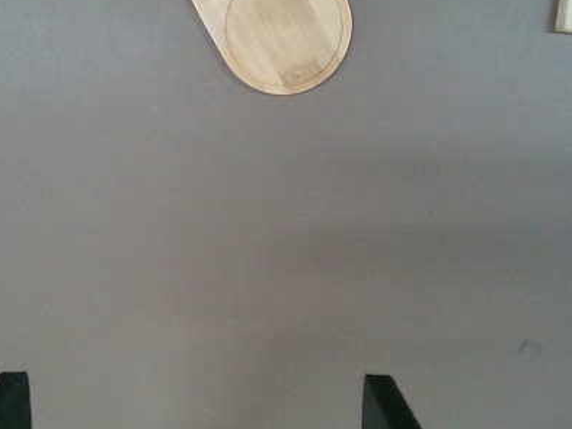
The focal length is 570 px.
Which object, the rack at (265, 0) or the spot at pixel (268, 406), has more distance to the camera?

spot at pixel (268, 406)

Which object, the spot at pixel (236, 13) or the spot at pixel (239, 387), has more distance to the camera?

spot at pixel (239, 387)

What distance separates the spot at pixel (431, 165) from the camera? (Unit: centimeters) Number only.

62.5

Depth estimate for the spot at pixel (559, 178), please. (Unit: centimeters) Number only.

64.1

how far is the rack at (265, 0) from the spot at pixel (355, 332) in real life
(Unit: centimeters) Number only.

37.8

